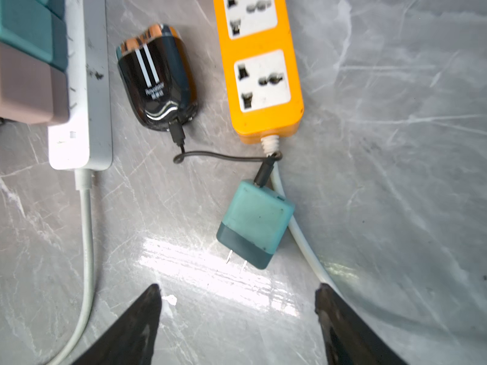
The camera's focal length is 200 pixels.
The lateral offset of the orange strip at pixel x=261, y=72 from the gripper fingertips is 0.6 inches to the right.
Only counting the approach direction, the orange strip at pixel x=261, y=72 is forward of the fingertip plane by 3.6 inches.
In my own camera frame, to point at the orange strip at pixel x=261, y=72 I have to go up.
